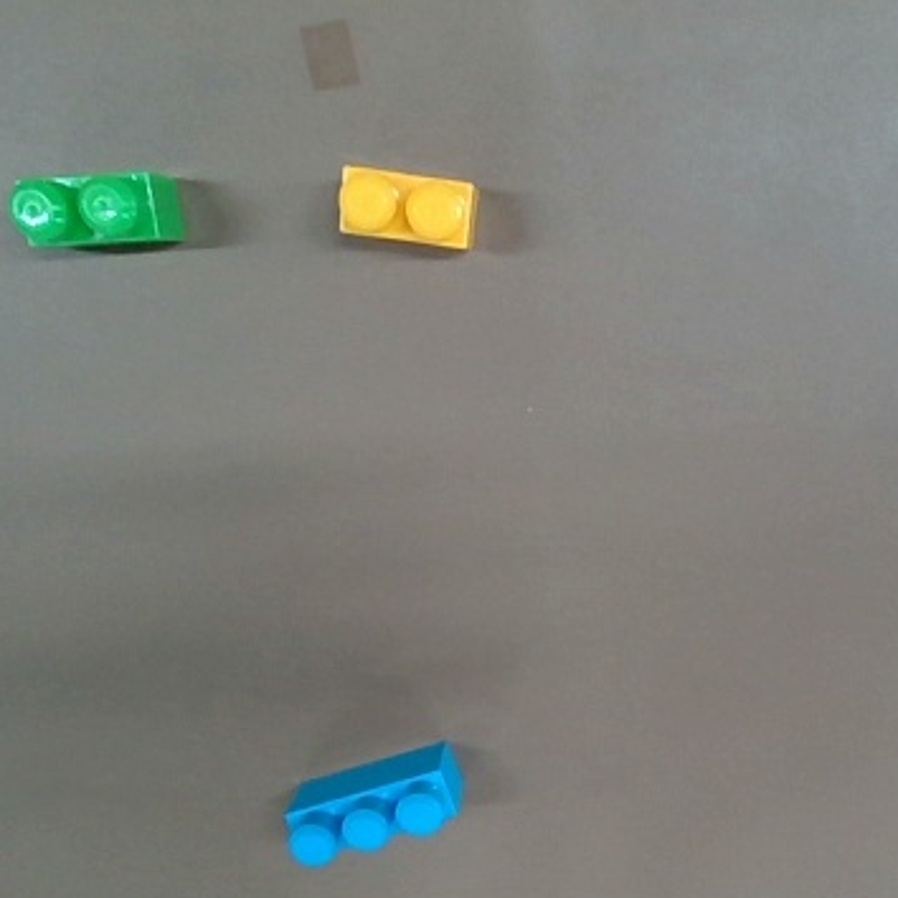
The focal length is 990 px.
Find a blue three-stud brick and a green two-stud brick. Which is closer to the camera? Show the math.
Blue three-stud brick: pixel (371, 802), depth ≈ 55.5 cm
Green two-stud brick: pixel (92, 209), depth ≈ 45.2 cm
Comparison: 45.2 < 55.5
Closer to the camera: green two-stud brick
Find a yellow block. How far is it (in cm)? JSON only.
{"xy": [407, 206], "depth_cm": 46.5}
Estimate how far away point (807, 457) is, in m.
0.556
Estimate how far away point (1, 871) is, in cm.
60.4
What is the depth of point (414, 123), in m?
0.499
